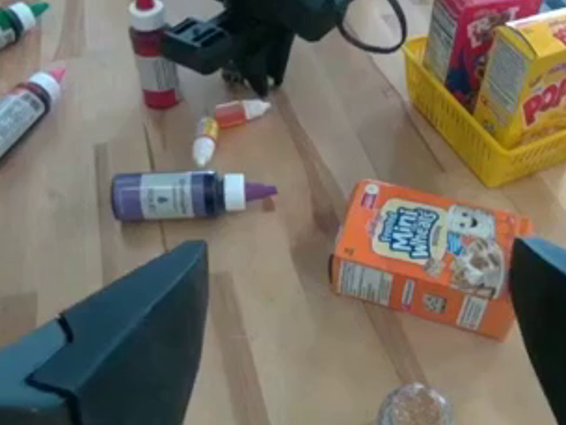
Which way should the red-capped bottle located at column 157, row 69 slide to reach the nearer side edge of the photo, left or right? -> left
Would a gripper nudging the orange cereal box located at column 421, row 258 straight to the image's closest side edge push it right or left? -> right
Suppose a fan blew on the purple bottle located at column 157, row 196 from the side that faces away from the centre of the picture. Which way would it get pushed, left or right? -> right
